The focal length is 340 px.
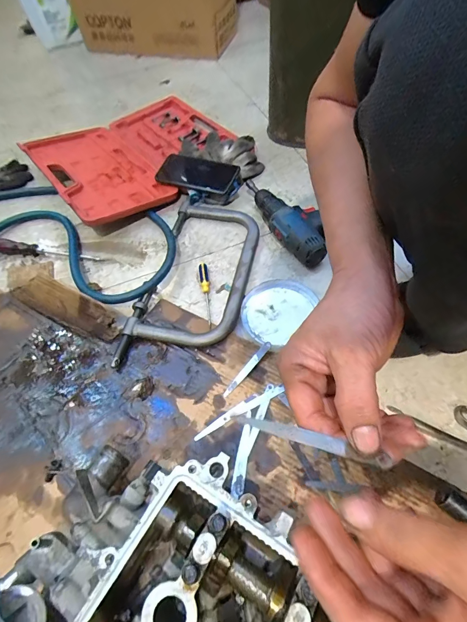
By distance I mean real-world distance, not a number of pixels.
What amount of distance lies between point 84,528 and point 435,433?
1.339ft

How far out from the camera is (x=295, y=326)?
1.668ft

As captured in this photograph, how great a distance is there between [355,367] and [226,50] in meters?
1.280

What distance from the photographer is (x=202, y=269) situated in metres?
0.561

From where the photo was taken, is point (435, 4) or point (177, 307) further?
point (177, 307)

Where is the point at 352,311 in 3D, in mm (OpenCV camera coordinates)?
(76, 0, 214)

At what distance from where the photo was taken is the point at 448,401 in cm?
43.7

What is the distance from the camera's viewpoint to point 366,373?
19.4 centimetres

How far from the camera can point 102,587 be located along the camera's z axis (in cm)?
25.6

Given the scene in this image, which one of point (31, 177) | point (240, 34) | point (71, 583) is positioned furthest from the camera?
point (240, 34)

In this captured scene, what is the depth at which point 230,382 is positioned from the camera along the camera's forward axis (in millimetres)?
466

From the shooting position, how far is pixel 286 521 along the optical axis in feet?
0.901

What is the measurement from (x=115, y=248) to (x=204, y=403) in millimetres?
349

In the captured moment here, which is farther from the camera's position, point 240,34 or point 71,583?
point 240,34

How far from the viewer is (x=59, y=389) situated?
0.477 meters

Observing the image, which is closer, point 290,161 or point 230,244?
point 230,244

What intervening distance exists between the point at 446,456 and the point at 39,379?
0.550 metres

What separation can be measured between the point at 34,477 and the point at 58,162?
60.0 centimetres

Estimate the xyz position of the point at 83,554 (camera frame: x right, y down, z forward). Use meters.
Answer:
(-0.121, 0.196, 0.270)

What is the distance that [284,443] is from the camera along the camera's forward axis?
418 millimetres

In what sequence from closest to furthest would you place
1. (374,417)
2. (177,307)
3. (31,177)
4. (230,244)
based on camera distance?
(374,417) → (177,307) → (230,244) → (31,177)

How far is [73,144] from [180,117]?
0.261 m

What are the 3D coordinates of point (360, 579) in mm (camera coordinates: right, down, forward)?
(65, 137, 172)
